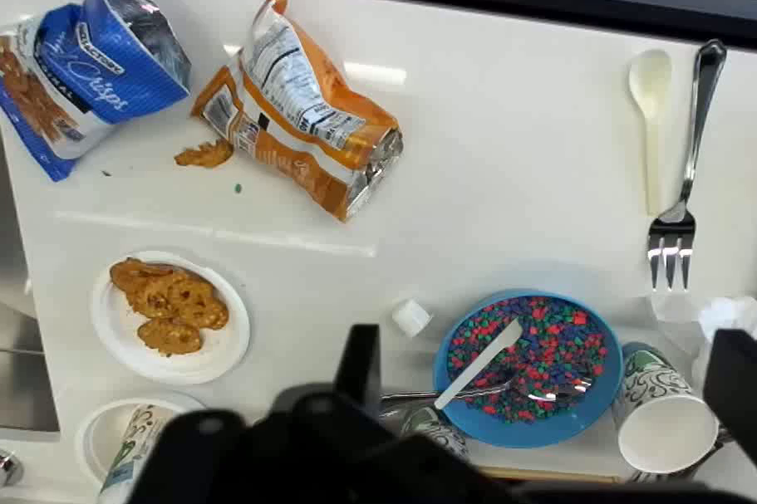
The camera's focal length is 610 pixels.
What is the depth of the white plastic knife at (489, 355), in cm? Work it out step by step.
Physical span ≈ 11.0 cm
Edges: (437, 408), (520, 324)
Span in the image = √((520 - 437)² + (408 - 324)²) = 118 px
Distance from the camera = focal length · physical span / span in the image = 610 · 11.0 / 118 = 56.9 cm
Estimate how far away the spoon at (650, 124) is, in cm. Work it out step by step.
Physical span ≈ 14.2 cm
Edges: (650, 51), (650, 215)
Span in the image = 215 - 51 = 164 px
Distance from the camera = focal length · physical span / span in the image = 610 · 14.2 / 164 = 52.8 cm
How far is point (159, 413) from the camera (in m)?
0.64
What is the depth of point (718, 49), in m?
0.49
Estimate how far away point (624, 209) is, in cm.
55.8
